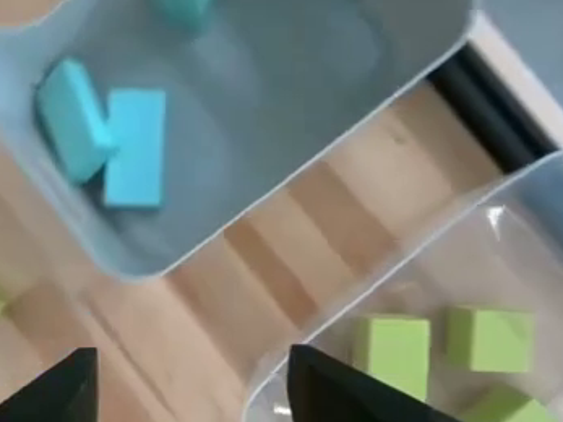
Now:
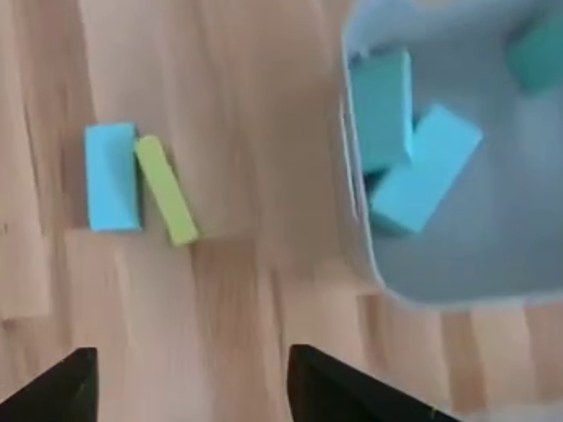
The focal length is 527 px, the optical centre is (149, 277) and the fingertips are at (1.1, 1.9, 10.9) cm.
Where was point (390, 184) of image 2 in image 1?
[112, 176]
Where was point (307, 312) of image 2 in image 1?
[128, 312]
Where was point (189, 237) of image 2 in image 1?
out of view
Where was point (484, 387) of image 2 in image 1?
[306, 290]
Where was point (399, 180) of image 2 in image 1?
[118, 169]
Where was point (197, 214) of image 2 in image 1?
out of view
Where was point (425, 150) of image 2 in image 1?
[126, 130]
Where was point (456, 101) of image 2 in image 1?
[140, 73]
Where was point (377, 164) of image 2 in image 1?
[92, 166]
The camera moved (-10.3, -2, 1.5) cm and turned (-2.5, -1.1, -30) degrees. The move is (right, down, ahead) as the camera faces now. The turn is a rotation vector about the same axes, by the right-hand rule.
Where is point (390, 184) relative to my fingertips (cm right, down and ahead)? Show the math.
In image 1: (112, 176)
Lens distortion: small
Corrected for the turn = (112, 176) rotated by (2.5, 1.1, 30) degrees = (183, 151)
Shift in x = 183 − 390 = -207 px
Pixels from centre = 183 − 149 = 34 px
Depth = (focal length × move right − pixels from centre × move ahead) ÷ shift = (527 × (-10.3) − 34 × 1.5) ÷ (-207) = (-5428.1 − 51) ÷ (-207) = -5479.1 ÷ (-207) = 26.5 cm
Right of the camera = (x − centre x) × depth ÷ focal length = (390 − 149) × 26.5 ÷ 527 = 12.1 cm
Down from the camera = (y − centre y) × depth ÷ focal length = (184 − 277) × 26.5 ÷ 527 = -4.7 cm
Offset = (right, down, depth) − fingertips = (12.1, -4.7, 26.5) − (1.1, 1.9, 10.9) = (11.0, -6.6, 15.6) cm
Between the fingers? no
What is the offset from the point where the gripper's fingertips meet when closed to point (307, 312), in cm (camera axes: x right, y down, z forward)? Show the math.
In image 1: (128, 312)
Lens distortion: small
Corrected for the turn = (128, 312) rotated by (2.5, 1.1, 30) degrees = (129, 277)
Shift in x = 129 − 307 = -178 px
Pixels from centre = 129 − 149 = -20 px
Depth = (focal length × move right − pixels from centre × move ahead) ÷ shift = (527 × (-10.3) − (-20) × 1.5) ÷ (-178) = (-5428.1 − (-30)) ÷ (-178) = -5398.1 ÷ (-178) = 30.3 cm
Right of the camera = (x − centre x) × depth ÷ focal length = (307 − 149) × 30.3 ÷ 527 = 9.1 cm
Down from the camera = (y − centre y) × depth ÷ focal length = (312 − 277) × 30.3 ÷ 527 = 2.0 cm
Offset = (right, down, depth) − fingertips = (9.1, 2.0, 30.3) − (1.1, 1.9, 10.9) = (8.0, 0.1, 19.4) cm
Between the fingers? no
